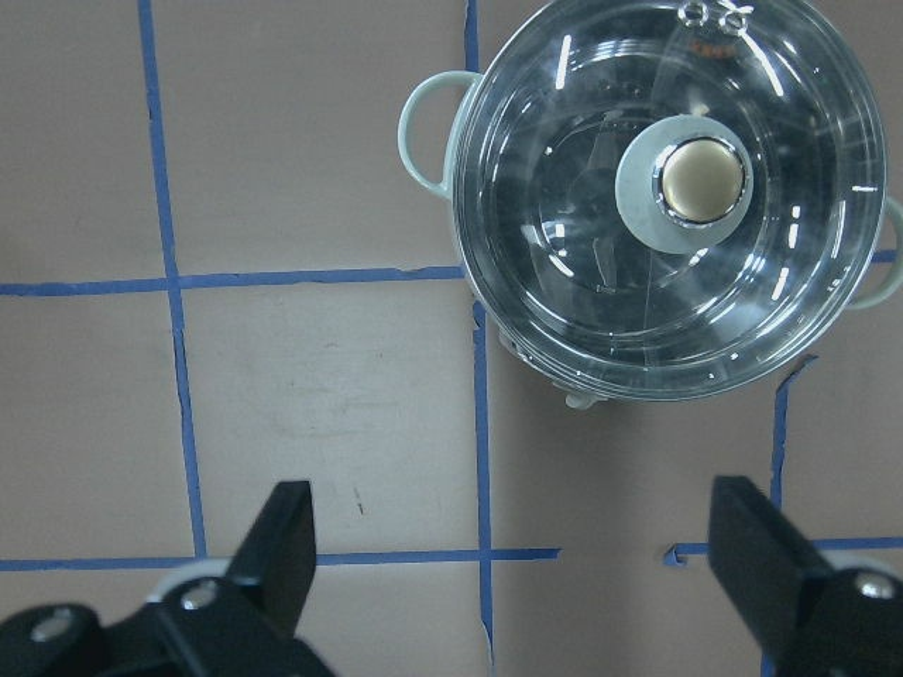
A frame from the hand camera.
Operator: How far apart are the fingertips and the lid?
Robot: around 0.20 m
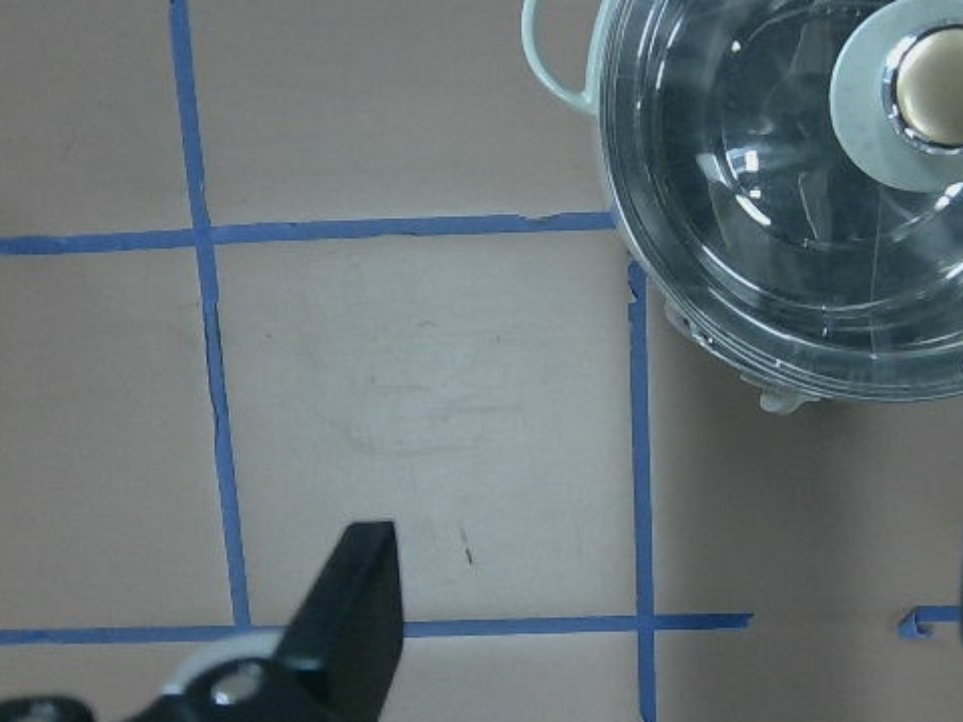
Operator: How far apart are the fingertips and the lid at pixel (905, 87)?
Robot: around 0.20 m
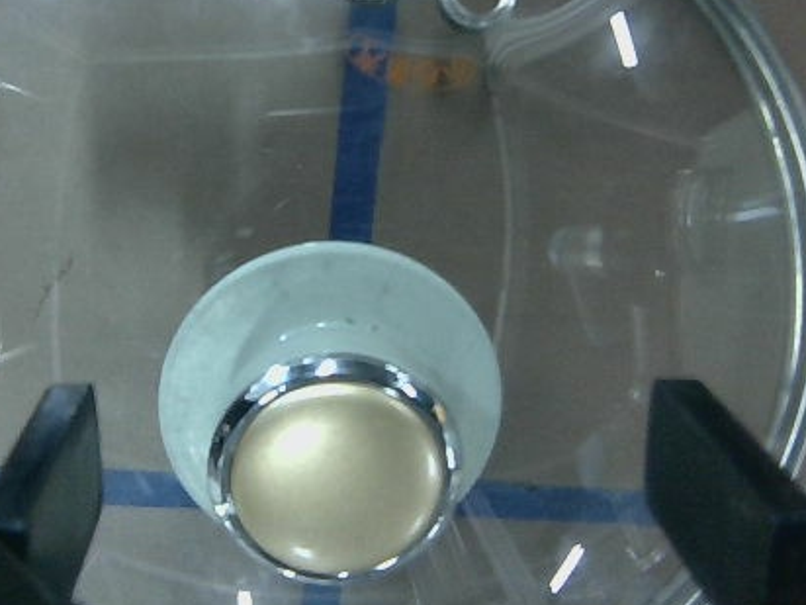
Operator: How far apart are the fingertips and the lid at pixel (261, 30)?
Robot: around 0.09 m
